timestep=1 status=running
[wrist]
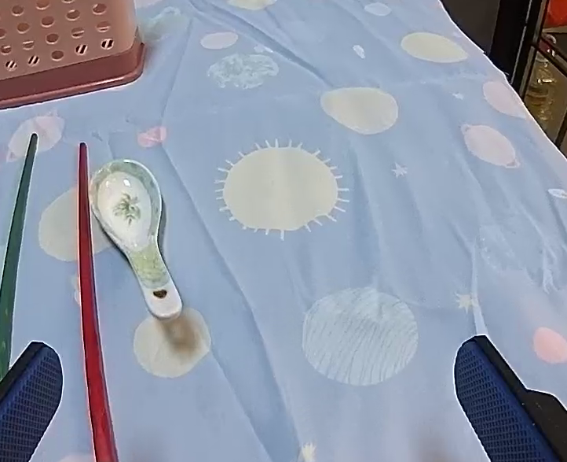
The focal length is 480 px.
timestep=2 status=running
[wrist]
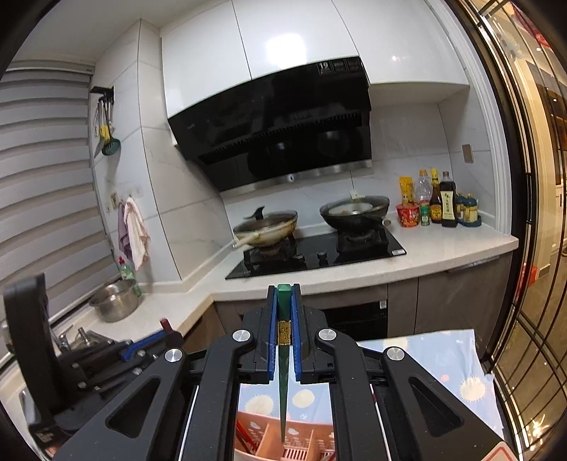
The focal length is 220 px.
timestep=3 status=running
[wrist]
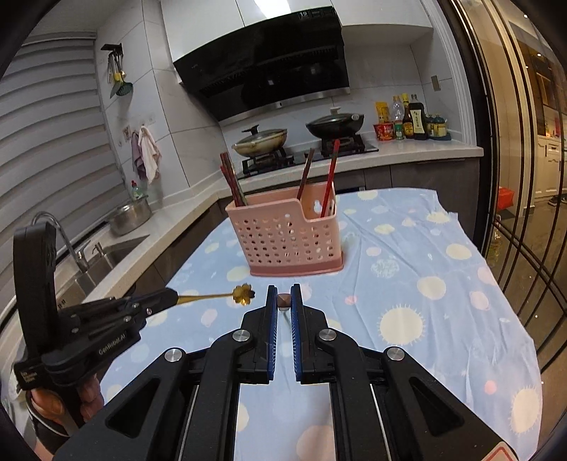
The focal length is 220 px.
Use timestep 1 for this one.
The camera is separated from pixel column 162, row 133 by 11.5 in.
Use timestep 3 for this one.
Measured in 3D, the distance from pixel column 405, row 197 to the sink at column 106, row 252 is 47.5 in.
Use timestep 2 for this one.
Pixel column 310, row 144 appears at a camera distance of 40.0 in.
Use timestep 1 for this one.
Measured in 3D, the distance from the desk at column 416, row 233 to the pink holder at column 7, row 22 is 11.7 in.
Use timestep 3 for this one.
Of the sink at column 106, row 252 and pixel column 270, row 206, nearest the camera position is pixel column 270, row 206.
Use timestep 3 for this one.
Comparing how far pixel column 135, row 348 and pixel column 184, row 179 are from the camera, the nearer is pixel column 135, row 348.
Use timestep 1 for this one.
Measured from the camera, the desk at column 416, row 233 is 9.3 in away.
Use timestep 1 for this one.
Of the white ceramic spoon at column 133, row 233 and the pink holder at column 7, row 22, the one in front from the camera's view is the white ceramic spoon.
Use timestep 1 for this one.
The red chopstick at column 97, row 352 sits 7.6 in from the camera.
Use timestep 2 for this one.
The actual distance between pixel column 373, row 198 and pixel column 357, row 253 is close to 10.3 in.
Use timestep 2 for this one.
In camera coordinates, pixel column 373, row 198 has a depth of 36.0 in.
